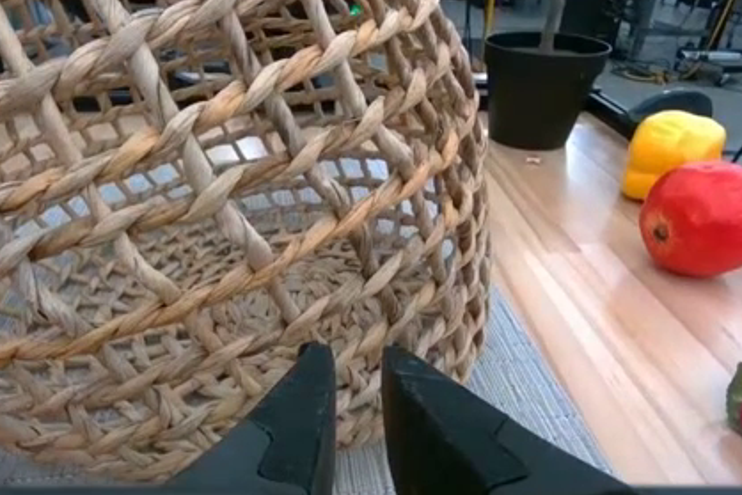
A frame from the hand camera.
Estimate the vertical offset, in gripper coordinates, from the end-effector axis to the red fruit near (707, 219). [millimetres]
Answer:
43 millimetres down
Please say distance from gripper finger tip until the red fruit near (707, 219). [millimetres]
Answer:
around 347 millimetres
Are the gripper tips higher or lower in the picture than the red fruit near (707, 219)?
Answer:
lower
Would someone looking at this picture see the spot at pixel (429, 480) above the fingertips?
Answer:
no
